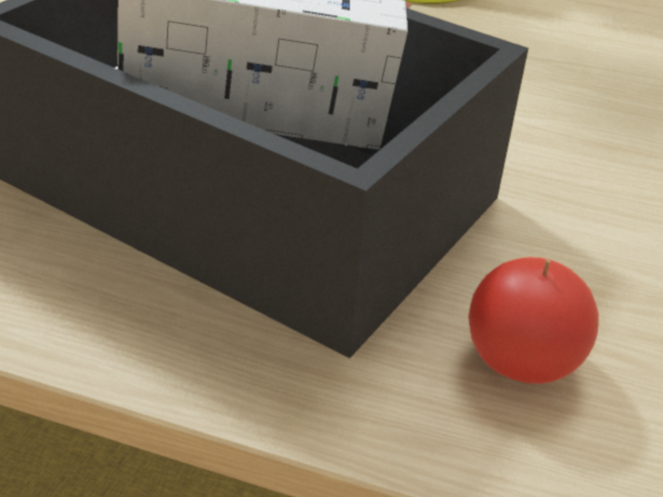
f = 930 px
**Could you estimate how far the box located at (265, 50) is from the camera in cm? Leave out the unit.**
55.9

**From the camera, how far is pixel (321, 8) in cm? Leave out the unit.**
55.1

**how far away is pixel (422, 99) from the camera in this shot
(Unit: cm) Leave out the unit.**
64.9

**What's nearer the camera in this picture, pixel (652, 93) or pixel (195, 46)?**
pixel (195, 46)

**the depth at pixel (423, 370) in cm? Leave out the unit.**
53.6

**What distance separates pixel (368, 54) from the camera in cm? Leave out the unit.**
55.9

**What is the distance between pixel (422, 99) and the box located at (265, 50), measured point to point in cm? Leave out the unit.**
13.8

